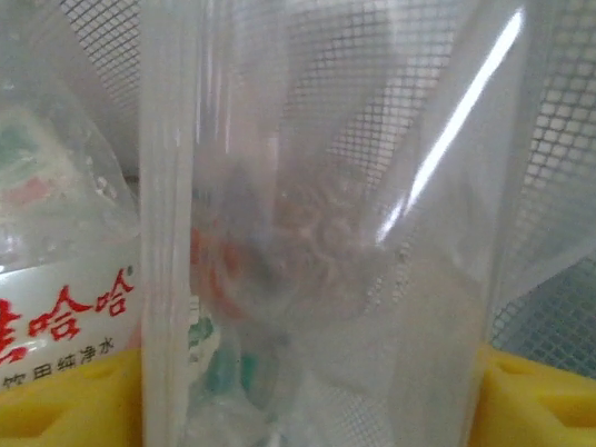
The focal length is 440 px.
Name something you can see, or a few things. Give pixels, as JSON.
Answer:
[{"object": "red-labelled bottle", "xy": [41, 309]}, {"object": "clear plastic bottle", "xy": [319, 220]}]

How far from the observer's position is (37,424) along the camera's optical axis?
7.1 centimetres

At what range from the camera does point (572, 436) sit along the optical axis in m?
0.061

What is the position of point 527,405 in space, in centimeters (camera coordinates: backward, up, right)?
(-7.1, -2.9, 3.7)

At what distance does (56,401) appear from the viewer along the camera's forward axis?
2.80 inches

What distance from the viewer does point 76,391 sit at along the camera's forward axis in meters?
0.074

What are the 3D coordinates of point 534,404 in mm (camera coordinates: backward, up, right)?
(-70, -29, 38)

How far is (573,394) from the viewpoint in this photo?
0.072 meters

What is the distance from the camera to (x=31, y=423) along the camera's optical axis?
0.072 meters

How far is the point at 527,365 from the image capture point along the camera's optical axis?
8.2 cm

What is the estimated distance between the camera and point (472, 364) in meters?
0.092
